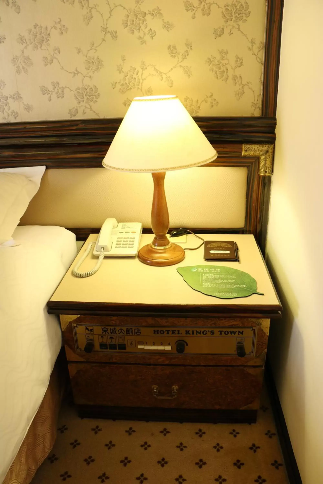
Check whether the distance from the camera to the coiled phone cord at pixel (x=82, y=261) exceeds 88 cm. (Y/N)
Y
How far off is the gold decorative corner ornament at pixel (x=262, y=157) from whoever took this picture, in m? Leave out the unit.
1.64
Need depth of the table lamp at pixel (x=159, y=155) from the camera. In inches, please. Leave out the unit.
54
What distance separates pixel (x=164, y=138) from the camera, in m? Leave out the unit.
1.37
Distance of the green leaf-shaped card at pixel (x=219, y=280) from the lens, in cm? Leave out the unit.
147
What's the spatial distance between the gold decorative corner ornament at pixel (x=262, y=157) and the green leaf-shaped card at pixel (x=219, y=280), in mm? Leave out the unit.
426
